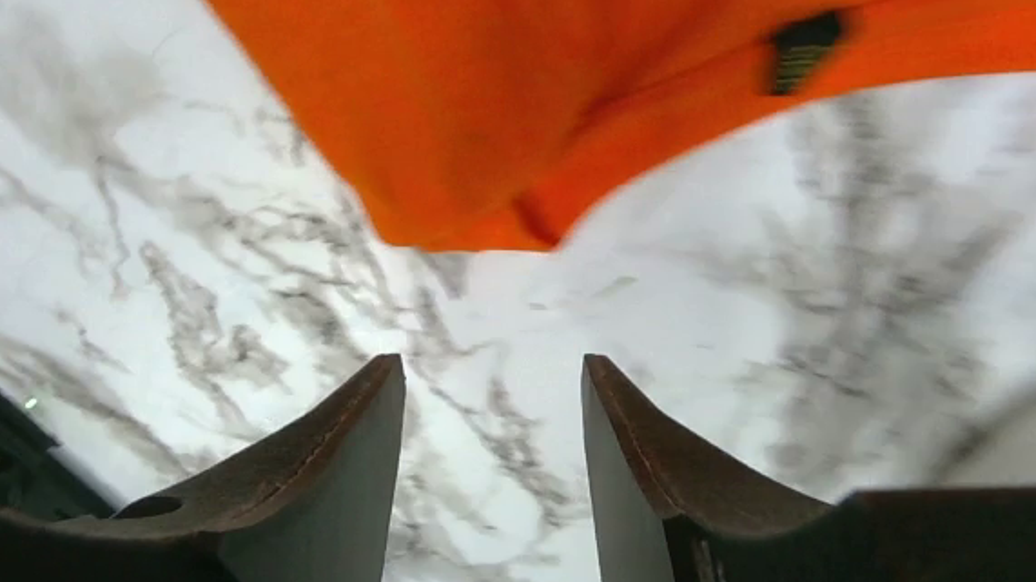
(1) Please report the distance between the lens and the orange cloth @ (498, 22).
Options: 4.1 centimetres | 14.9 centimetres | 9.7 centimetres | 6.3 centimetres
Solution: 14.9 centimetres
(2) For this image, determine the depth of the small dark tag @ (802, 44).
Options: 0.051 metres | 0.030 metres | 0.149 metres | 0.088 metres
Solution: 0.149 metres
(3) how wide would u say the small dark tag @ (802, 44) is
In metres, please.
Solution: 0.011 metres
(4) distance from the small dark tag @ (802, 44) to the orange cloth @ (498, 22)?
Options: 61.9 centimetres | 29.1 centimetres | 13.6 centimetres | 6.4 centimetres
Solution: 6.4 centimetres
